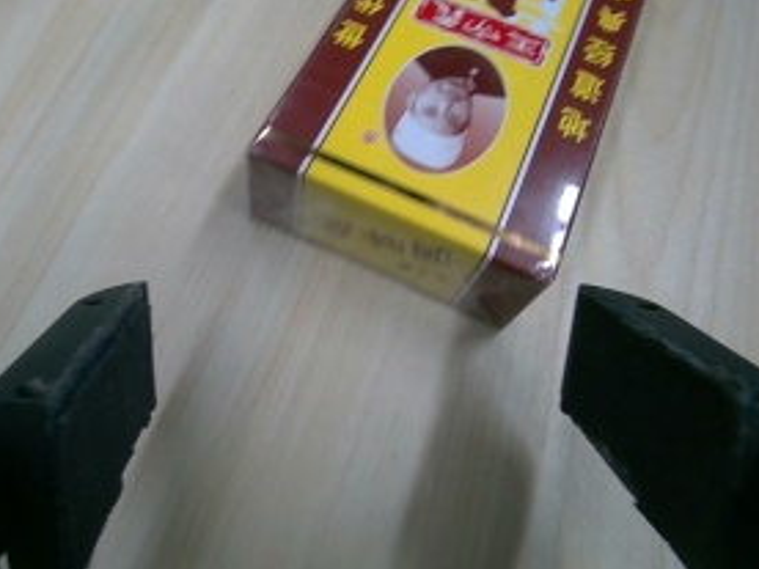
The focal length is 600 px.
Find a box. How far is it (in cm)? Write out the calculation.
Position in the image: (427, 138)
Endpoints: (313, 54), (595, 146)
Size in the image = √((595 − 313)² + (146 − 54)²) = 297 px
Physical size ≈ 5.7 cm
Distance from the camera = focal length × physical size ÷ size in the image = 600 × 5.7 ÷ 297 = 11.5 cm
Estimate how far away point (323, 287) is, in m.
0.124
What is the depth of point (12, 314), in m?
0.117
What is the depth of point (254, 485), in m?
0.107
